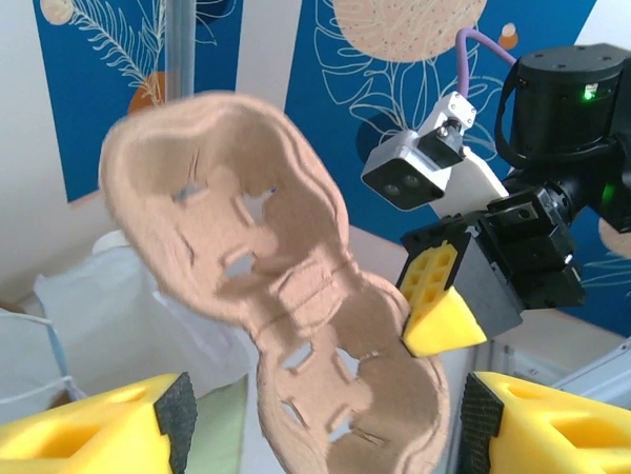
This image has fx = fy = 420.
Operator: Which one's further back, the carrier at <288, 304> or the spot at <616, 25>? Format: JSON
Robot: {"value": "spot at <616, 25>"}
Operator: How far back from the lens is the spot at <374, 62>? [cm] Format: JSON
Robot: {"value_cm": 69.1}
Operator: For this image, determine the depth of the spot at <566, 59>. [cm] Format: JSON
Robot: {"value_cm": 25.1}
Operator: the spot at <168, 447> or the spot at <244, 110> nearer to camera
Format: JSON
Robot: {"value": "spot at <168, 447>"}
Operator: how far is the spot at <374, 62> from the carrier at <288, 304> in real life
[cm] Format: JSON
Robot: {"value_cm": 61.2}
